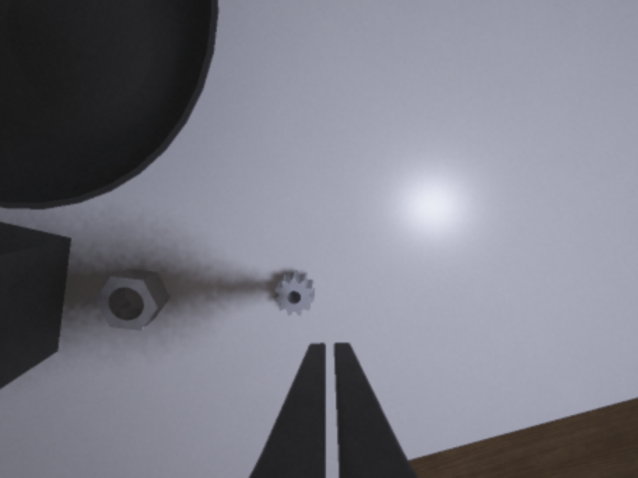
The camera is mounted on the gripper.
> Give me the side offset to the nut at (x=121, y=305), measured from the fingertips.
Left: 13.0 cm
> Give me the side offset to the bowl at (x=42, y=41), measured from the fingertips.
Left: 15.8 cm
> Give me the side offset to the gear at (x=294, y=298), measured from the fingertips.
Left: 2.1 cm
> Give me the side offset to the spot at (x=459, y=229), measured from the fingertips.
Right: 8.3 cm
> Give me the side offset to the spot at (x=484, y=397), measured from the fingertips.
Right: 10.9 cm
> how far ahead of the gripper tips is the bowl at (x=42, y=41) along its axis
7.5 cm
